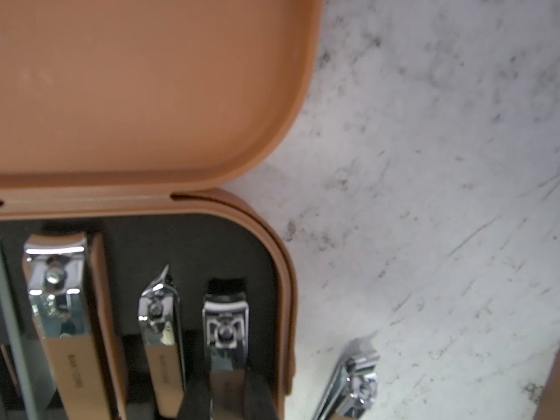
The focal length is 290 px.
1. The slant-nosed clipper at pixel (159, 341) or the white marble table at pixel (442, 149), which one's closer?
slant-nosed clipper
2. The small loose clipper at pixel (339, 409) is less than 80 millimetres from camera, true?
no
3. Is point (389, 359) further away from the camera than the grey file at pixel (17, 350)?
yes
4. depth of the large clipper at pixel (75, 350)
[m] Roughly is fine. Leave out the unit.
0.07
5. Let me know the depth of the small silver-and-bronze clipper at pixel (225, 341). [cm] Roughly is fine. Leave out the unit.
8
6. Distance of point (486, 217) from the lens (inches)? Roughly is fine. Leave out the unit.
5
